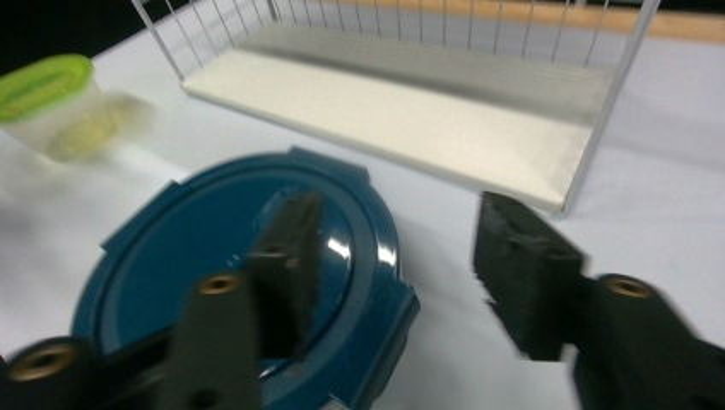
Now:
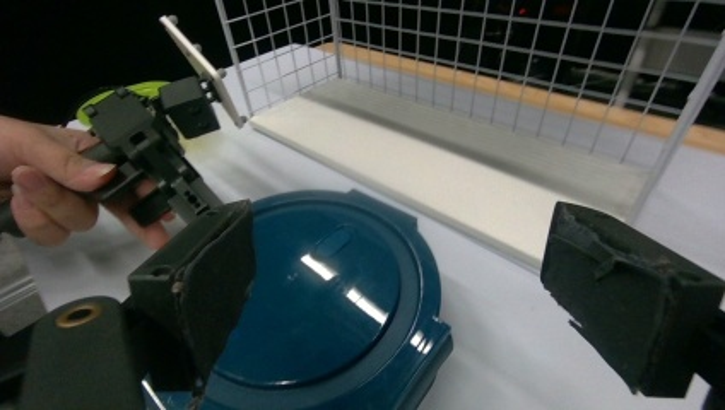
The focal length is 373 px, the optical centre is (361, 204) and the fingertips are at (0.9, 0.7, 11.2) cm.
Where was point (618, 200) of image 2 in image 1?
[584, 109]
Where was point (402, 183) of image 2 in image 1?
[354, 128]
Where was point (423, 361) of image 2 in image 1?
[390, 325]
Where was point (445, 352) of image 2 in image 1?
[412, 313]
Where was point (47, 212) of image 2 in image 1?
out of view
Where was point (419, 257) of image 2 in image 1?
[372, 212]
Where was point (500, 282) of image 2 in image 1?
[469, 219]
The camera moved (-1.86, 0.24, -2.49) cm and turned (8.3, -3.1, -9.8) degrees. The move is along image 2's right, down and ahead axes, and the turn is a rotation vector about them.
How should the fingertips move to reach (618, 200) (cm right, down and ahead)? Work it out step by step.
Match in image 1: (584, 109)
Lens distortion: small
With the camera's turn undone = (584, 109) rotated by (-8.3, 3.1, 9.8) degrees = (616, 204)
Shift in y = 204 - 200 = 4 px, too small to triangulate
Depth by eye ≈ 29.5 cm
Right of the camera ≈ 20.5 cm
Down from the camera ≈ -0.3 cm
From the fingertips = (right, down, depth) - fingertips = (20.5, -0.3, 29.5) - (0.9, 0.7, 11.2) = (19.6, -1.0, 18.3) cm
Between the fingers? no
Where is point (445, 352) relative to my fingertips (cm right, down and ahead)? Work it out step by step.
Match in image 1: (412, 313)
Lens distortion: small
With the camera's turn undone = (412, 313) rotated by (-8.3, 3.1, 9.8) degrees = (411, 385)
Shift in x = 411 - 445 = -34 px
Pixels from centre = 411 - 361 = 50 px
Depth = (focal length * move right - pixels from centre * move ahead) / shift = (373 * (-1.86) - 50 * (-2.49)) / (-34) = (-693.78 - (-124.5)) / (-34) = -569.28 / (-34) = 16.7 cm
Right of the camera = (x - centre x) * depth / focal length = (445 - 361) * 16.7 / 373 = 3.8 cm
Down from the camera = (y - centre y) * depth / focal length = (352 - 204) * 16.7 / 373 = 6.6 cm
From the fingertips = (right, down, depth) - fingertips = (3.8, 6.6, 16.7) - (0.9, 0.7, 11.2) = (2.9, 5.9, 5.5) cm
Between the fingers? no
